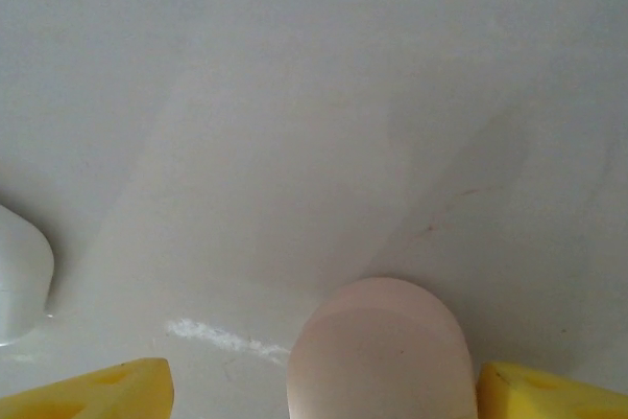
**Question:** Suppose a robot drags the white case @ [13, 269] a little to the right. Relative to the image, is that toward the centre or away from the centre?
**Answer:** toward the centre

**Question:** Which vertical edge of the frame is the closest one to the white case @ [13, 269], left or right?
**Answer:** left

